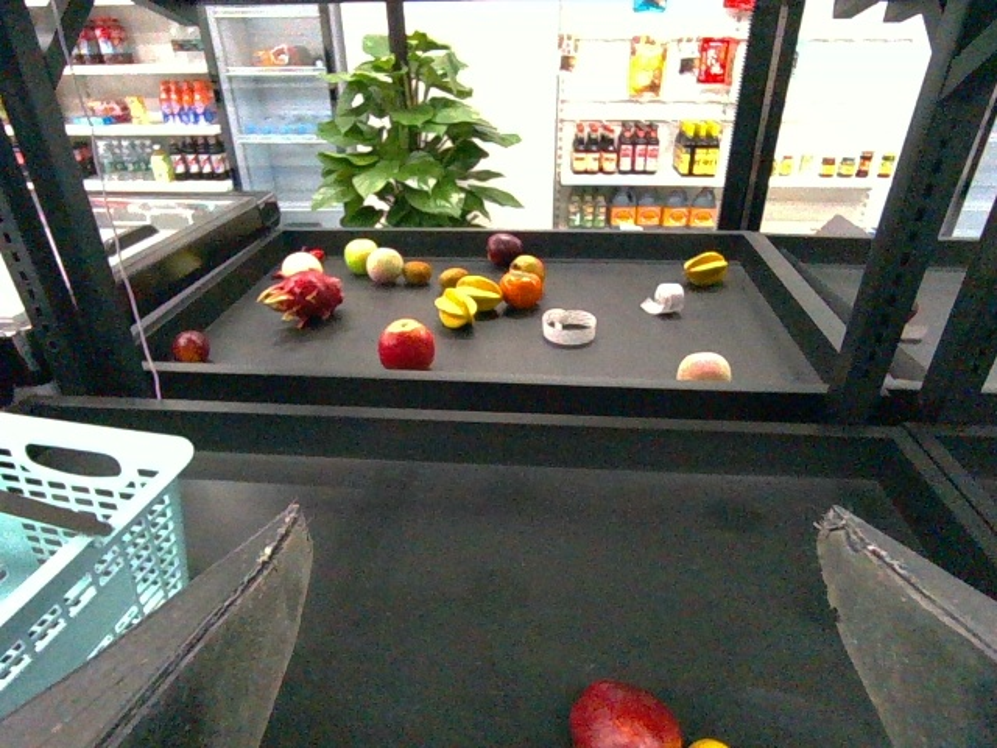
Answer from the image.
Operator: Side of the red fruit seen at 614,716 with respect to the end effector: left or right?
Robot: right
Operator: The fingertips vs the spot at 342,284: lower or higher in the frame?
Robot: lower
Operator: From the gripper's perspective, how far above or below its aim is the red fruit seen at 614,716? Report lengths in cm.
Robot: 39.1 down
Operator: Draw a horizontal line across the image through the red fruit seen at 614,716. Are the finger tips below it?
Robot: no
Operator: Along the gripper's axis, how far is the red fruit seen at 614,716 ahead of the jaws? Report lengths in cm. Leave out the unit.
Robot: 20.5
